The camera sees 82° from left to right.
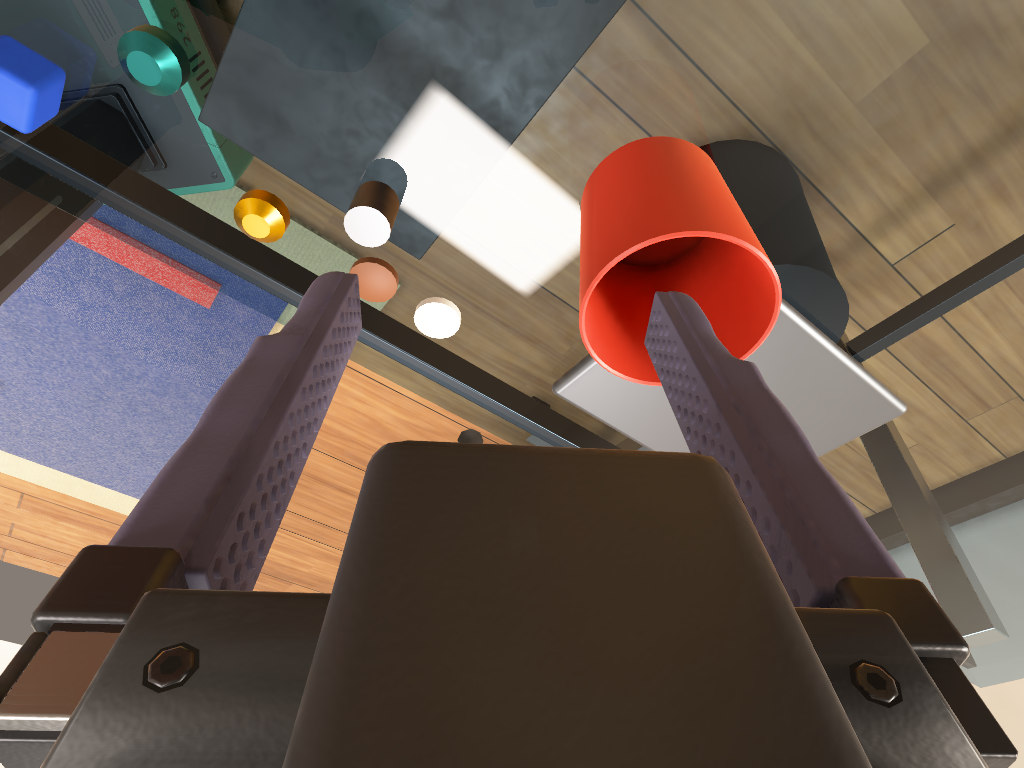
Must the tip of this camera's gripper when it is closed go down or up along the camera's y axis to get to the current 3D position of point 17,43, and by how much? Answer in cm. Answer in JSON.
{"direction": "up", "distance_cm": 14.7}

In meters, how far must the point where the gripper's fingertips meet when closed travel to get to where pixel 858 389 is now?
0.36

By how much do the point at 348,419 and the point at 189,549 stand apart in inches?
66.64

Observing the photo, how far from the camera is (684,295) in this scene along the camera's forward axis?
0.16 m

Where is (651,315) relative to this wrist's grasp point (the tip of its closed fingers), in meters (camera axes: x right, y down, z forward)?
(0.040, 0.002, -0.003)

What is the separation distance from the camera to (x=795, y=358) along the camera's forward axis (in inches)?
16.10

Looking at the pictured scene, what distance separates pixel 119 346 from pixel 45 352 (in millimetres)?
210

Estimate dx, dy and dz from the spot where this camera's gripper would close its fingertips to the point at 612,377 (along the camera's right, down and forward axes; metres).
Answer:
(0.074, 0.016, 0.262)

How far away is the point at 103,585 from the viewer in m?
0.07

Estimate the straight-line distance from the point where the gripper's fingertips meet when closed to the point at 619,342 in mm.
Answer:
159

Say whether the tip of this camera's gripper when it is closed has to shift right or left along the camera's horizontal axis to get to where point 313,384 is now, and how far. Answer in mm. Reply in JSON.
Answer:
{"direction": "left", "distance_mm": 39}

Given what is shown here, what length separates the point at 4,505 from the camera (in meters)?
2.13

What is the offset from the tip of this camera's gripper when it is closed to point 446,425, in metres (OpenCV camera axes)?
(-0.188, 0.141, 1.549)

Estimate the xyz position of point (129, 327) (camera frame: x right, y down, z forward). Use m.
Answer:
(-0.937, -0.138, 1.456)

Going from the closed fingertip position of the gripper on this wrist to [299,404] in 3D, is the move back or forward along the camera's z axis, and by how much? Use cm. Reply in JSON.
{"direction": "back", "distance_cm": 5.4}

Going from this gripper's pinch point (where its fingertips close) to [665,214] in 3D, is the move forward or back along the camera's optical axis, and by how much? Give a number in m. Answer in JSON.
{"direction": "forward", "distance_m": 0.087}

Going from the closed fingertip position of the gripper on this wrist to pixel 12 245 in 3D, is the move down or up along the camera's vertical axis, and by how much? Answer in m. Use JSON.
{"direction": "up", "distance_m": 0.131}

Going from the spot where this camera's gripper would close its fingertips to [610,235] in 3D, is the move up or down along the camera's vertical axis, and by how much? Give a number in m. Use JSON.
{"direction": "up", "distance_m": 0.046}

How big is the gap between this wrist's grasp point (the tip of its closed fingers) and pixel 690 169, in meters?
0.17

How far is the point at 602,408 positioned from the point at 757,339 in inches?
7.17
